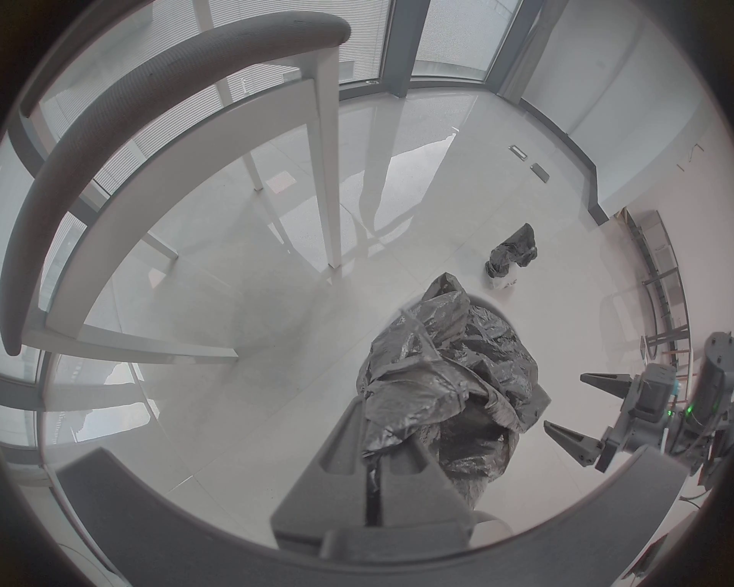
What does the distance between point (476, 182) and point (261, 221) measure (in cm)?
77.4

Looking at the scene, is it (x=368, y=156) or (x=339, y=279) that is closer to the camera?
(x=339, y=279)

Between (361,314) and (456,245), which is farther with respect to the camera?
(456,245)

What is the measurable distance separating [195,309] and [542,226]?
124.5 centimetres

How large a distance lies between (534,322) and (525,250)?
0.264 metres

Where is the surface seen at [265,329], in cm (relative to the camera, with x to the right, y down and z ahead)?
(-23.1, 8.1, 42.1)

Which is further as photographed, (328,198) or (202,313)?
(202,313)

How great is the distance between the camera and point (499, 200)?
2.080ft

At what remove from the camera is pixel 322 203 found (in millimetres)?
272

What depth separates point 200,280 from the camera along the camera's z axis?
433 mm

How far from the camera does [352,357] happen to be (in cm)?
42.8

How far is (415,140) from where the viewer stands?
0.680m

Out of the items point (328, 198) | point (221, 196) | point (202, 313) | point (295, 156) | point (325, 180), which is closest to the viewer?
point (325, 180)

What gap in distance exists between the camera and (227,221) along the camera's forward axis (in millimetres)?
489

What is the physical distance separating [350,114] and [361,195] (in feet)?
1.747

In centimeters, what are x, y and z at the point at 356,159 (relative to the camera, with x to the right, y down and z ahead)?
(-3.2, -46.6, 60.5)

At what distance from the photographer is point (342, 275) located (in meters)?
0.479

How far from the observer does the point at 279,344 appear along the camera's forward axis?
0.416 m

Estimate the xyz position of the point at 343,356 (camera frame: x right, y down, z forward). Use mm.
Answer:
(-50, 137, 425)

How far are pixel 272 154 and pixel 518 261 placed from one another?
0.851 metres

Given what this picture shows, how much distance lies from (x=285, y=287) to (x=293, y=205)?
252 mm

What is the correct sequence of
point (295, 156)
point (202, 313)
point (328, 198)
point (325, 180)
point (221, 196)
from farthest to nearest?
point (295, 156) → point (221, 196) → point (202, 313) → point (328, 198) → point (325, 180)

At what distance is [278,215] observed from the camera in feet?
1.672
